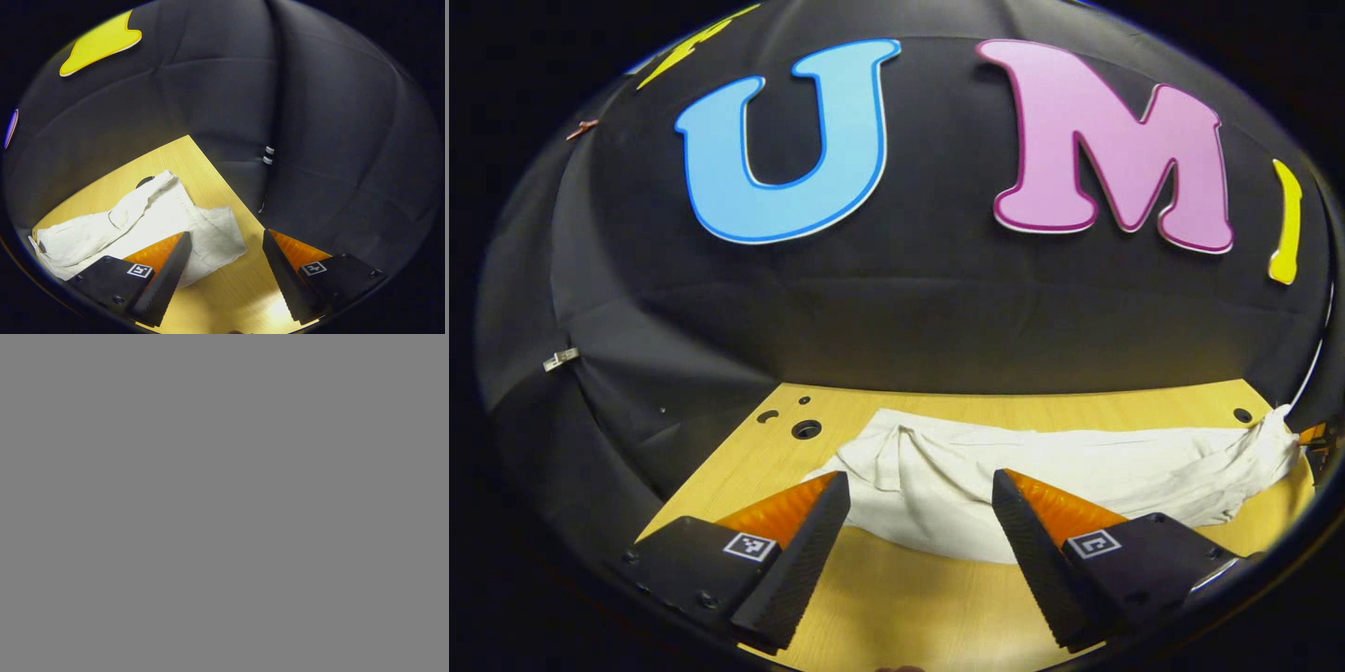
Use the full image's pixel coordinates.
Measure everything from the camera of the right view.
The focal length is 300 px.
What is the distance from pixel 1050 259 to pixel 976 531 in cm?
36.5

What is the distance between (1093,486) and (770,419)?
0.55 m

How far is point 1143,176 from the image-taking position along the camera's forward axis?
7.83 inches

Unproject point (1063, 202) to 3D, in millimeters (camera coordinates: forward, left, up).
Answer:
(253, -173, 165)

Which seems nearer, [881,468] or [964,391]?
[881,468]

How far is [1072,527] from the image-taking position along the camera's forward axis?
0.241 ft

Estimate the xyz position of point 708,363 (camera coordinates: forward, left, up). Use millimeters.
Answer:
(564, 416, -65)

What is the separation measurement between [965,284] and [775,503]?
32.3 cm

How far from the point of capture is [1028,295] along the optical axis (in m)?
0.34

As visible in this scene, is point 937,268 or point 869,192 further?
point 937,268

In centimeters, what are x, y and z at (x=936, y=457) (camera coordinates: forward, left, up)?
(35.9, -5.0, -17.9)

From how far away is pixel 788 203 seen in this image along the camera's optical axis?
314 millimetres

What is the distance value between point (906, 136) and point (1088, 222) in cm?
22.5

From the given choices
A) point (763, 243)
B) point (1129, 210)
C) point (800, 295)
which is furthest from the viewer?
point (800, 295)

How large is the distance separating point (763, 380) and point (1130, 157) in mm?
752

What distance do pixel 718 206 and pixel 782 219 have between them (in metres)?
0.11

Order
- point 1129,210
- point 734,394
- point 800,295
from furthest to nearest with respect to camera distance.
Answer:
point 734,394 > point 800,295 > point 1129,210

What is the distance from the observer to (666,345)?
52.1 centimetres

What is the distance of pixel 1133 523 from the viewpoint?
0.06 meters

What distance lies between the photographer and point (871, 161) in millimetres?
272

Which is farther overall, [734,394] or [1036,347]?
[734,394]

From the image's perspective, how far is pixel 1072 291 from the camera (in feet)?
1.06

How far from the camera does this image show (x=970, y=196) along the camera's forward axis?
279 mm
